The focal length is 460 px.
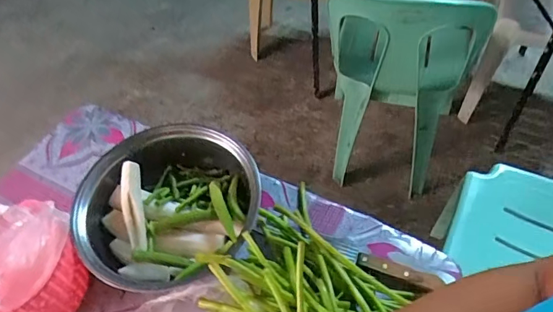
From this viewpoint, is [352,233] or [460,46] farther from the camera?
[460,46]

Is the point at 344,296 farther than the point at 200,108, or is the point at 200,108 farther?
the point at 200,108

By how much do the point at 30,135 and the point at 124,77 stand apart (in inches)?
17.52

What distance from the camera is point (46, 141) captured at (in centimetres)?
90.0

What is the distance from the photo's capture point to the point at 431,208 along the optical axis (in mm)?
1470

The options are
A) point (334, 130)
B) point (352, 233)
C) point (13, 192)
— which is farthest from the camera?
point (334, 130)

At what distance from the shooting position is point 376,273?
2.154 feet

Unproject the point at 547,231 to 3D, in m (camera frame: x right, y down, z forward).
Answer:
(0.568, 0.158, 0.958)

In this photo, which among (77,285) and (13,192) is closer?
(77,285)

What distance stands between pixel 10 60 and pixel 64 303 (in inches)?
72.19

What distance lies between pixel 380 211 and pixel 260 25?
1.061 metres

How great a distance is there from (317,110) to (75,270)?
1253 millimetres

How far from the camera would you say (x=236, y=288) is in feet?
1.941

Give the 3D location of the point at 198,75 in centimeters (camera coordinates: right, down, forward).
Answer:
(-33.8, -34.9, 198.8)

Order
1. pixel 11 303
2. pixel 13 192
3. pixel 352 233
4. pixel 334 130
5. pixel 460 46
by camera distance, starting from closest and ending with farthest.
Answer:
pixel 11 303 < pixel 352 233 < pixel 13 192 < pixel 460 46 < pixel 334 130

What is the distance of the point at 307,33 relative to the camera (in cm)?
216.5

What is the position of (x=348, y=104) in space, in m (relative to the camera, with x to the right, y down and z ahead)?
(0.225, -0.160, 1.427)

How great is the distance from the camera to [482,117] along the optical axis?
1655 mm

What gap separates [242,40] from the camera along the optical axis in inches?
80.15

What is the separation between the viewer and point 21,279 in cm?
55.1

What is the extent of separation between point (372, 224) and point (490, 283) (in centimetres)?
37.9

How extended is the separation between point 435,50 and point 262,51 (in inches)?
46.87

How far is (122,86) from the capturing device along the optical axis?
6.341 feet
